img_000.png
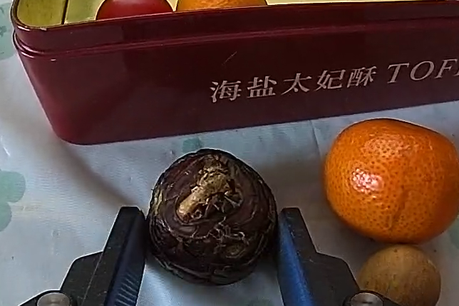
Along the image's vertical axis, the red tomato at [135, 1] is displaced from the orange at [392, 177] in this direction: up.
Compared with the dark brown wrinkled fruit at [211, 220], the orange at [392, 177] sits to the right in the photo.
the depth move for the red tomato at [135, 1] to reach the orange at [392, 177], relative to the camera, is closer
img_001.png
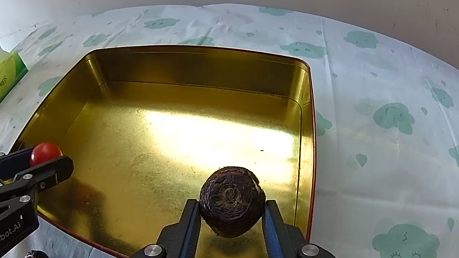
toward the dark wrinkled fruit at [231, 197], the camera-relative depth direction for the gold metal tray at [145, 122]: closer
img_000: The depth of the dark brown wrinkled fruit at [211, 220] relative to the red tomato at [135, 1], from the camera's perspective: closer.
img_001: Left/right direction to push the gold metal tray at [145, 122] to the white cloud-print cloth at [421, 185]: right.
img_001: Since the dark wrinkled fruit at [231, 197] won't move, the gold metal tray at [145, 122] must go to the right in the image to meet it.
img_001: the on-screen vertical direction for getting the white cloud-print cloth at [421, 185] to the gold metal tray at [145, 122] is up
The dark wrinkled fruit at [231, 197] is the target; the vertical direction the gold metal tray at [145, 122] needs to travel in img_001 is down.
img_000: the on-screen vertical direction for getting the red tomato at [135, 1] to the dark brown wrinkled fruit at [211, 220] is down
